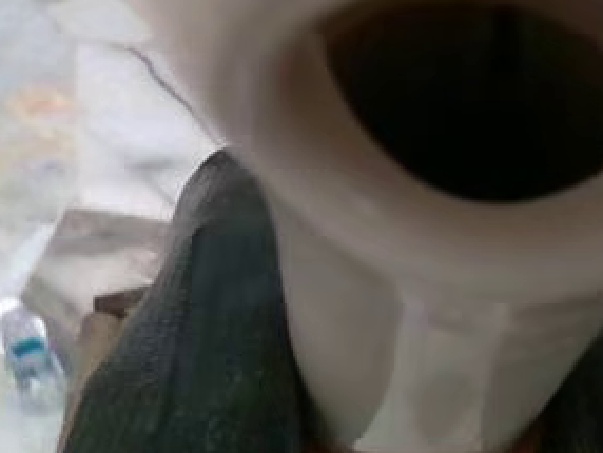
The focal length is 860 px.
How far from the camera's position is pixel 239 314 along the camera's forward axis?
68mm

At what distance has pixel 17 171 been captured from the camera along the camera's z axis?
1.125 metres

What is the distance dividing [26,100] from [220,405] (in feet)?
4.038

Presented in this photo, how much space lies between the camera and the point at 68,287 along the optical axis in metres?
0.997

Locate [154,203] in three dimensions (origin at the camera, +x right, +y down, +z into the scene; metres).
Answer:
(-0.182, -0.031, 1.082)

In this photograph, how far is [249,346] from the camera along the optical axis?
6.6cm

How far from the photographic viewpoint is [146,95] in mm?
1218

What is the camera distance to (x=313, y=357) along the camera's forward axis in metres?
0.064

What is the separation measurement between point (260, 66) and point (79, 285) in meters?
0.974

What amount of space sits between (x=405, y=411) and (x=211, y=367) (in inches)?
0.57

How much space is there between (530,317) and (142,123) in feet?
3.769

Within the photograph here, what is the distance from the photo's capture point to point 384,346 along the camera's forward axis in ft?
0.206

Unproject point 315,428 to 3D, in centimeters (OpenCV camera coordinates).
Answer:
(0.1, 1.6, 7.1)

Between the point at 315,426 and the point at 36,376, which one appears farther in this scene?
the point at 36,376

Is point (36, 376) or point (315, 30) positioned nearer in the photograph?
point (315, 30)

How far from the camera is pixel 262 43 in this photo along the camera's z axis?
0.059 m

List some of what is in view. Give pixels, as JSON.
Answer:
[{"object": "cream broom handle", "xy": [464, 30]}]
